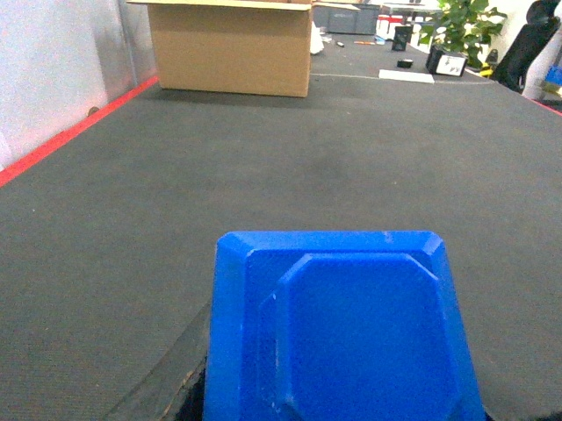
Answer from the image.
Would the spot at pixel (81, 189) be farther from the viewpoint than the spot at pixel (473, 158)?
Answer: No.
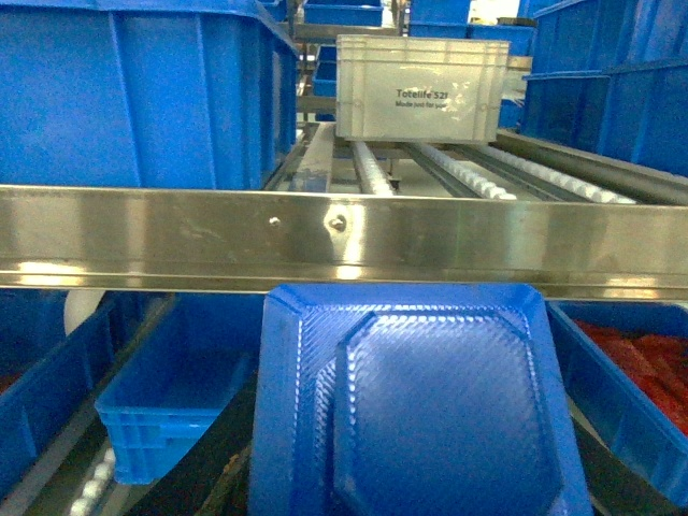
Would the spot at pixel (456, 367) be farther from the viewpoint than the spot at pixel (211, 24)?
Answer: No.
